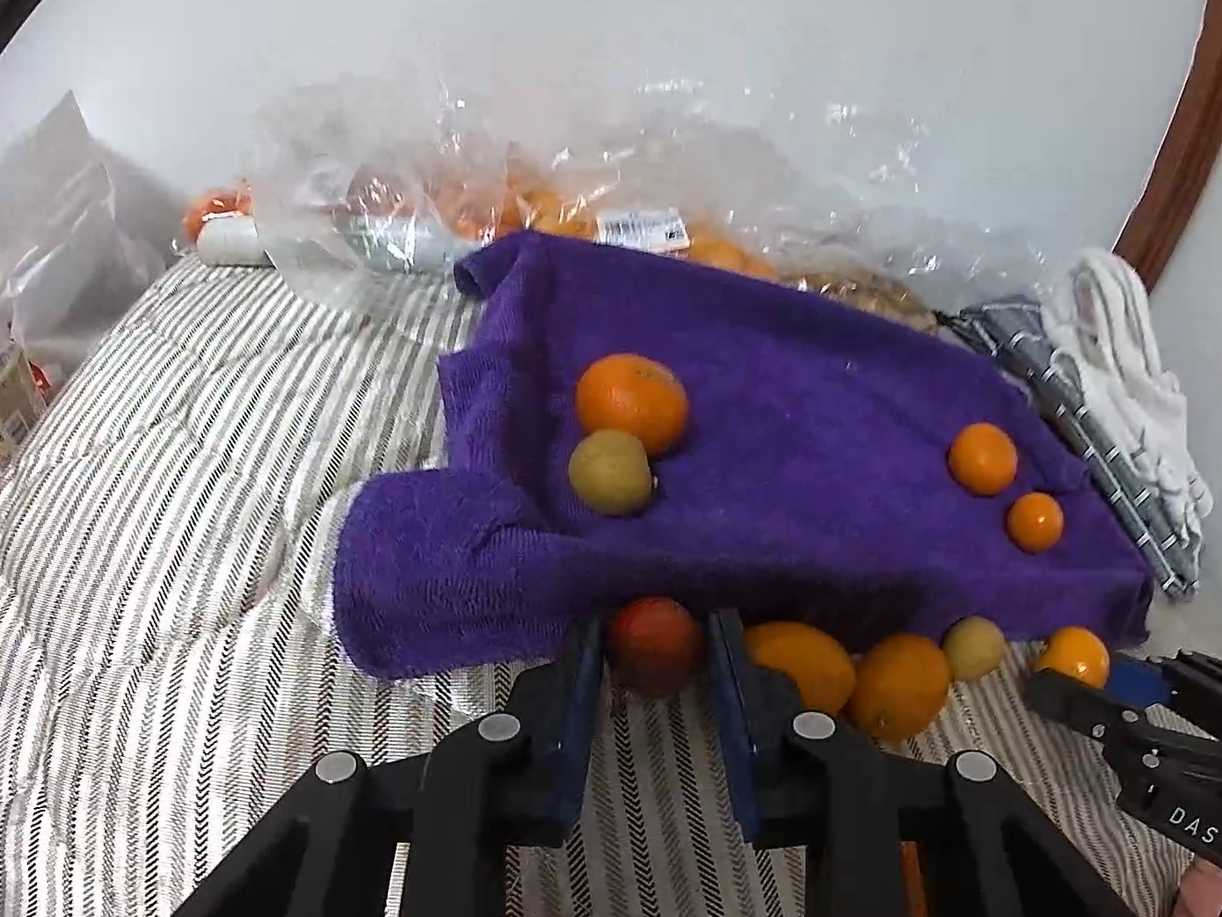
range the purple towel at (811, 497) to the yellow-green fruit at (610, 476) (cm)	9
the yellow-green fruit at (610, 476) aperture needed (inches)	1
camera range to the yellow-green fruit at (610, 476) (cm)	16
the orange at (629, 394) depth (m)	0.18
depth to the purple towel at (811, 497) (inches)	9
